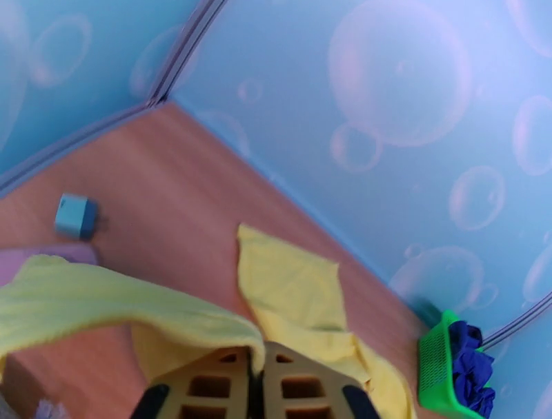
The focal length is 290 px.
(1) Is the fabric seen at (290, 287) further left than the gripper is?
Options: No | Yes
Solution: No
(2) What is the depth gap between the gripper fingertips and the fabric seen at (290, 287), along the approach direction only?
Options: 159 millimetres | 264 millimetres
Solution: 264 millimetres
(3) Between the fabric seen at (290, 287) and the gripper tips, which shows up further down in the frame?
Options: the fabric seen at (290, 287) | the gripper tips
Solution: the gripper tips
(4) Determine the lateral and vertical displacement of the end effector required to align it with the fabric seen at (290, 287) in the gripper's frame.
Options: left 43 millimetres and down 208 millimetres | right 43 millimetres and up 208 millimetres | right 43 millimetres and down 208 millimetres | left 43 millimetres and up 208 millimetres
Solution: right 43 millimetres and down 208 millimetres
